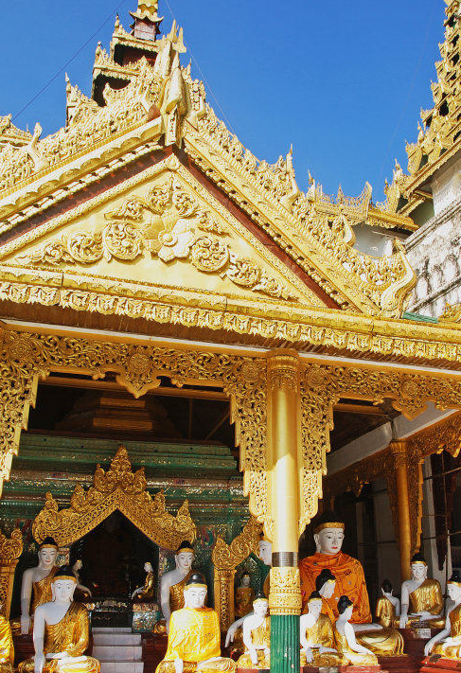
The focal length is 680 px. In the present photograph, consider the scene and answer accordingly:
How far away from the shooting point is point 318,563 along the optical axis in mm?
9271

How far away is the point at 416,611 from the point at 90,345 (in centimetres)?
610

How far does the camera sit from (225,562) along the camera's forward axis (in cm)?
940

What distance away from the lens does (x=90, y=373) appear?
6.89 meters

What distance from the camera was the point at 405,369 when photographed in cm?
782

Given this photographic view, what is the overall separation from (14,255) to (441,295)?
1629 centimetres

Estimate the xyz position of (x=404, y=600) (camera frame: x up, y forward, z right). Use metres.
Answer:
(-3.77, 9.63, 2.49)

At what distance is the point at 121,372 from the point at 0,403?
3.96 ft

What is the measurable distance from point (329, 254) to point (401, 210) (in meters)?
16.7

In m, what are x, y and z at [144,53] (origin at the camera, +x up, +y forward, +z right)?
(8.24, 19.67, -2.51)

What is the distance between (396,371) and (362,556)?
8.61 m

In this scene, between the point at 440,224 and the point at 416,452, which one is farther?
the point at 440,224

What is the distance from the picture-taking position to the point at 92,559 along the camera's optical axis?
10.9 meters

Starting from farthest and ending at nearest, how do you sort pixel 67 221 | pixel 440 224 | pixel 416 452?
pixel 440 224 → pixel 416 452 → pixel 67 221

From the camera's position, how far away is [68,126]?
737 centimetres

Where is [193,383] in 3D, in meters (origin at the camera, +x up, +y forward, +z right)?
(-0.54, 7.74, -0.42)

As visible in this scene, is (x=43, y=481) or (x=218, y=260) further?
(x=43, y=481)

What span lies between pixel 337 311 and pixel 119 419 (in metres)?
4.42

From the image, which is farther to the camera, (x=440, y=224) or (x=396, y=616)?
(x=440, y=224)

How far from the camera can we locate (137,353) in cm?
699

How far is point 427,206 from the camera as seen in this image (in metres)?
23.1

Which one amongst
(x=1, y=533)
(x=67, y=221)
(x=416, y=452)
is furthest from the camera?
(x=416, y=452)

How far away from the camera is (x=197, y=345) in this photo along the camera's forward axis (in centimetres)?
710
